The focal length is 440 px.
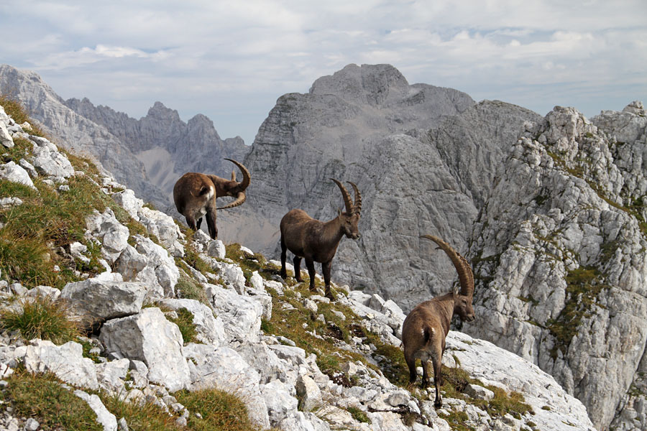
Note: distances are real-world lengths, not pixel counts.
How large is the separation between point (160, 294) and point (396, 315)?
14974 mm

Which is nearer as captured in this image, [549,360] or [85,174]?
[85,174]

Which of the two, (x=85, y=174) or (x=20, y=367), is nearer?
(x=20, y=367)

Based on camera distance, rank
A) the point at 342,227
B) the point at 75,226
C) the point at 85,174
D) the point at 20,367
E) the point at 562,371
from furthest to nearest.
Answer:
the point at 562,371, the point at 342,227, the point at 85,174, the point at 75,226, the point at 20,367

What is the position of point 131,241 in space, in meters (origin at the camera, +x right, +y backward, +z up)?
(-4.60, -10.62, -0.61)

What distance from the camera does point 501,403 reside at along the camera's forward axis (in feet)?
48.9

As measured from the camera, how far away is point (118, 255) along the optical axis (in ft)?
30.8

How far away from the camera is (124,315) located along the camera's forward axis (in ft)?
23.8

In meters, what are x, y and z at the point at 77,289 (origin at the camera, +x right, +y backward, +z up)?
(-3.95, -7.15, -1.19)

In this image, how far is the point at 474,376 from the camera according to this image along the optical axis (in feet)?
55.7

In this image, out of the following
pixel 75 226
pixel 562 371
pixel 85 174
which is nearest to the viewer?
pixel 75 226

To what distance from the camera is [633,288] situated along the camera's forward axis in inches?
3051

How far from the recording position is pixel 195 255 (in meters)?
14.4

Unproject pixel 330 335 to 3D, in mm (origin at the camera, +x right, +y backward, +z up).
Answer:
(247, -16094, -4338)

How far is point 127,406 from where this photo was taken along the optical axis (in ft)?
19.1

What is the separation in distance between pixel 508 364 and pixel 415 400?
10.4 m

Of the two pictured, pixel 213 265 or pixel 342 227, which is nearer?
pixel 213 265

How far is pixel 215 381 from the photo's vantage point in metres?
7.46

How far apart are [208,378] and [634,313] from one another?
89450mm

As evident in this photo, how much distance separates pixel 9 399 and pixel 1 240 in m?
3.53

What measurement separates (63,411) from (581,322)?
282ft

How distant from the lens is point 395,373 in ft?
49.9

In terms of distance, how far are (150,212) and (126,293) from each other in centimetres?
906
